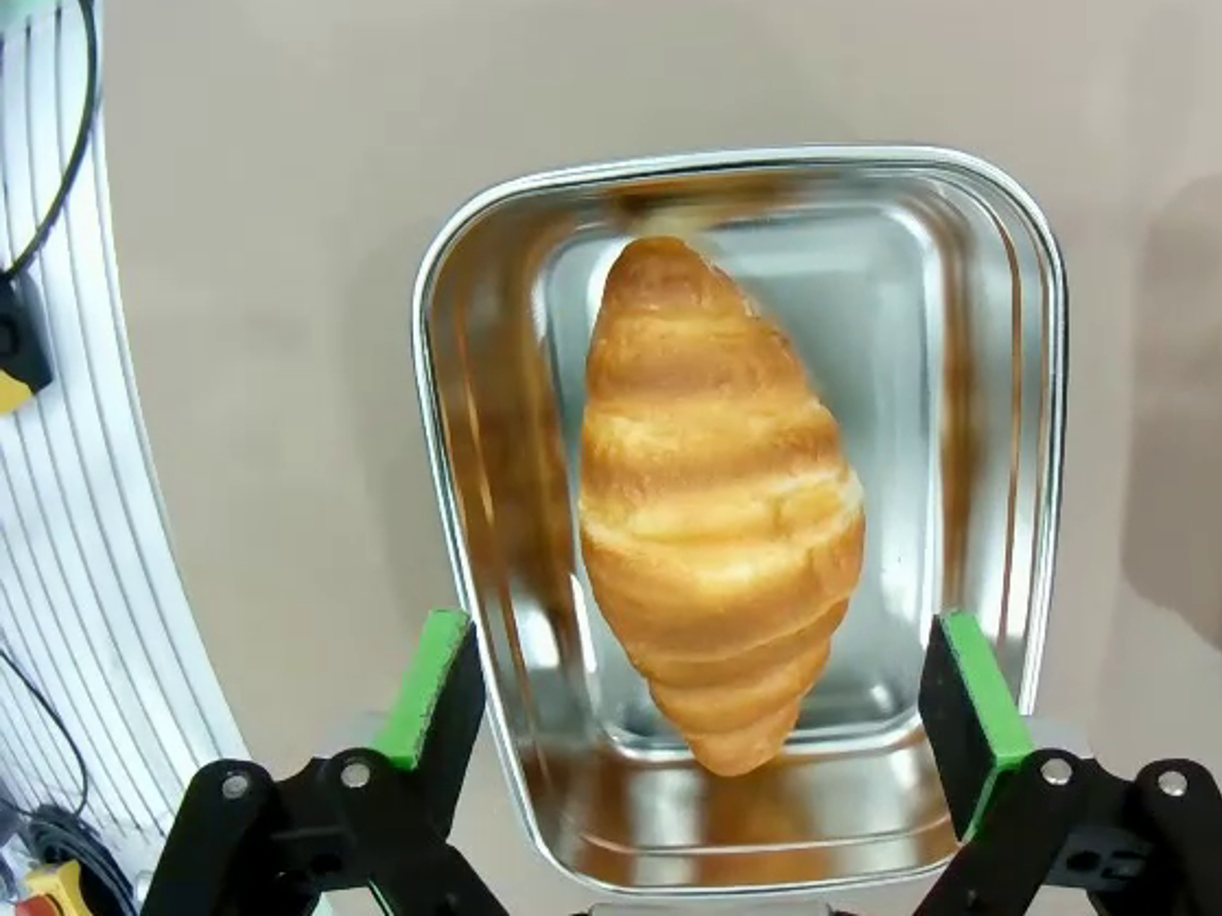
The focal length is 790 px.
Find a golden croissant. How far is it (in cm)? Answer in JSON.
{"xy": [715, 501], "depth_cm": 16.7}
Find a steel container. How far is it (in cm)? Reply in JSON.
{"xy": [449, 304], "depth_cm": 15.5}
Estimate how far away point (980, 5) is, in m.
0.177
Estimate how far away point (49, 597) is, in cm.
40.1
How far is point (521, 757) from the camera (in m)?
0.179
